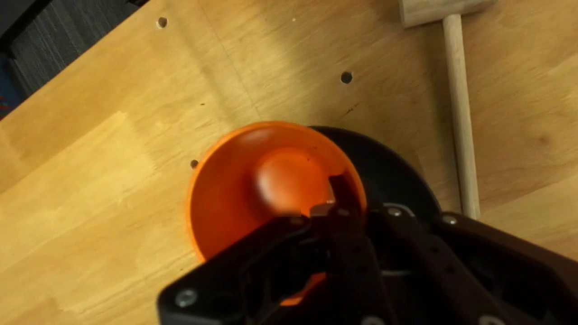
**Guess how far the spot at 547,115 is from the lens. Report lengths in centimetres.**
23.8 cm

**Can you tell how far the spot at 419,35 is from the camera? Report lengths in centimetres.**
25.1 cm

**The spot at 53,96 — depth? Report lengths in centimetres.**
34.9 cm

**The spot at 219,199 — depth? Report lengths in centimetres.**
18.4 cm

